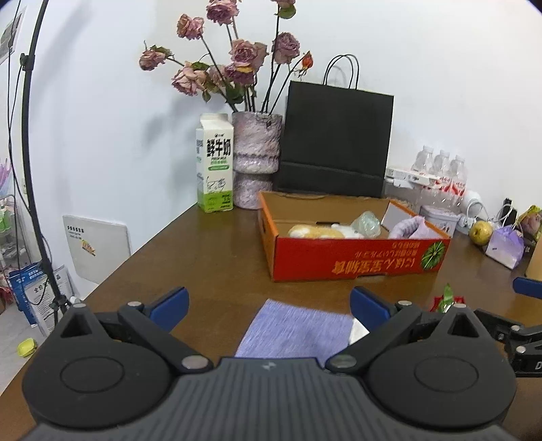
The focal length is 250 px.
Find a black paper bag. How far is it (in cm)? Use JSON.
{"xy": [335, 136], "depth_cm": 54.9}
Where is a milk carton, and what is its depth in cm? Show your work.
Location: (215, 132)
Edge pixels: (196, 163), (232, 163)
Size in the image = 232 - 196 = 36 px
True size ~ 8.3 cm
Depth = focal length * true size / size in the image = 250 * 8.3 / 36 = 57.6 cm
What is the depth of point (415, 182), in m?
0.54
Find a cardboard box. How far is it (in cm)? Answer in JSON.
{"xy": [292, 259], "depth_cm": 33.8}
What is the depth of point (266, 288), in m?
0.34
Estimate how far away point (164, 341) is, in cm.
6.8
